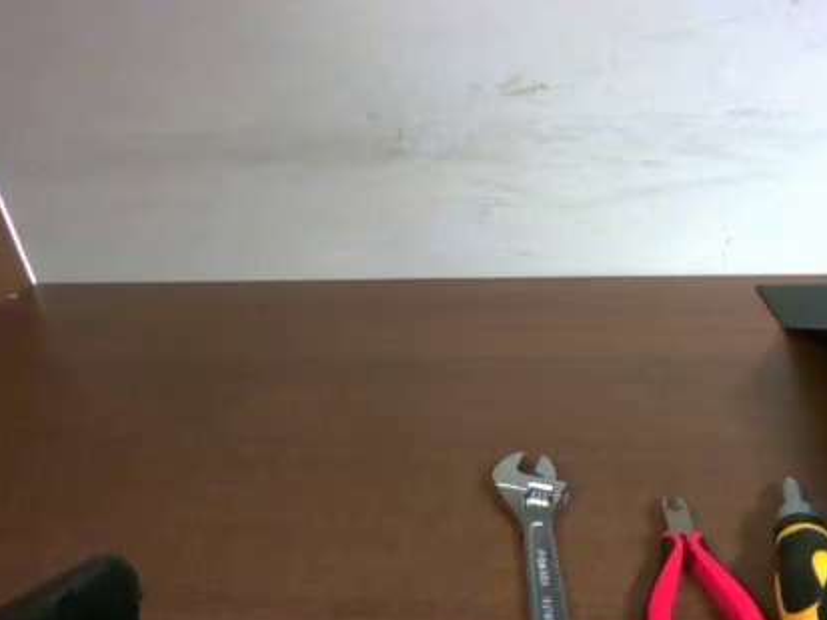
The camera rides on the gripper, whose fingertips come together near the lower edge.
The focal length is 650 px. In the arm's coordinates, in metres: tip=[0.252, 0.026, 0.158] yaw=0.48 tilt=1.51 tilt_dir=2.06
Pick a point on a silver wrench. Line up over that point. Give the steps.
Silver wrench: pixel (531, 493)
Going straight down, the gripper lands: below the image
Gap right in the image ~ 0.011 m
Gap up in the image ~ 0.202 m
Image right, in the arm's axes = (cos(yaw), sin(yaw)) = (cos(0.48), sin(0.48)) = (0.887, 0.462)
Image up, in the arm's axes = (-sin(yaw), cos(yaw)) = (-0.462, 0.887)
Move = gap right * image right + gap up * image up = 0.011 * (0.887, 0.462) + 0.202 * (-0.462, 0.887) = (-0.084, 0.184) m
Goal = tip + move = (0.252, 0.026) + (-0.084, 0.184) = (0.168, 0.210) m
Length of the move = sqrt((-0.084)**2 + 0.184**2) = 0.202 m
Already lined up (within 0.02 m)? 0.202 >= 0.02, so no
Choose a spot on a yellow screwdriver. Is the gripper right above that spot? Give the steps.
Yellow screwdriver: pixel (803, 539)
Going straight down, the gripper lands: below the image
Gap right in the image ~ 0.132 m
Gap up in the image ~ 0.148 m
Image right, in the arm's axes = (cos(yaw), sin(yaw)) = (cos(0.48), sin(0.48)) = (0.887, 0.462)
Image up, in the arm's axes = (-sin(yaw), cos(yaw)) = (-0.462, 0.887)
Move = gap right * image right + gap up * image up = 0.132 * (0.887, 0.462) + 0.148 * (-0.462, 0.887) = (0.049, 0.192) m
Goal = tip + move = (0.252, 0.026) + (0.049, 0.192) = (0.301, 0.218) m
Length of the move = sqrt(0.049**2 + 0.192**2) = 0.198 m
Lined up (within 0.02 m)? 0.198 >= 0.02, so no
